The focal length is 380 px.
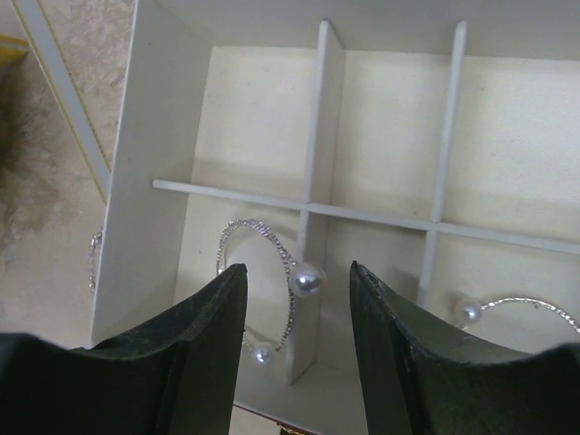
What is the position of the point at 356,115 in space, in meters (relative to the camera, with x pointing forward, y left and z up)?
(0.193, -0.033, 0.052)

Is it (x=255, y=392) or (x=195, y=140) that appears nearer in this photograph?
(x=255, y=392)

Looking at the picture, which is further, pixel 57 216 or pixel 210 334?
pixel 57 216

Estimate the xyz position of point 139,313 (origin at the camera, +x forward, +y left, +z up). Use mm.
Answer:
(201, 79, -50)

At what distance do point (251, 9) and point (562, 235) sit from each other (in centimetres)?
16.8

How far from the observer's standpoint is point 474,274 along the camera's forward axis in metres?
0.17

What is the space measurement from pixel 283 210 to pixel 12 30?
249 mm

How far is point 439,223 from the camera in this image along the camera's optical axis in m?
0.15

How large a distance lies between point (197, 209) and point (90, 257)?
9.1 cm

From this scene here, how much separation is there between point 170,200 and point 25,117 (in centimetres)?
15.6

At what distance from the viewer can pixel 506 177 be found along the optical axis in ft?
0.55

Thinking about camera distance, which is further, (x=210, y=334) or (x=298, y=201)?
(x=298, y=201)

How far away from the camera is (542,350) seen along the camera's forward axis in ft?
0.54

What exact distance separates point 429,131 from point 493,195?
4.1 cm

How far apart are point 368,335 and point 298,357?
0.249 ft

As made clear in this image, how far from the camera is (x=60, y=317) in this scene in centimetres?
26.8

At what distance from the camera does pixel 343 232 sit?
0.19m

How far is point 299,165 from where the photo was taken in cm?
20.2

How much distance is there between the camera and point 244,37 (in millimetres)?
201

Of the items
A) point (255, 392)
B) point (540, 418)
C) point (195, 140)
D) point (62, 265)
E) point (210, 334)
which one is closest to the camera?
point (540, 418)

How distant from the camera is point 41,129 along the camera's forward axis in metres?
0.27

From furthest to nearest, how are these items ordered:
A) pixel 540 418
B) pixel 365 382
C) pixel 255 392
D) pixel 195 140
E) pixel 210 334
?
pixel 195 140, pixel 255 392, pixel 365 382, pixel 210 334, pixel 540 418

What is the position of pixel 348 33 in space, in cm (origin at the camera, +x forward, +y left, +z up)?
(17.3, -2.6, 8.4)
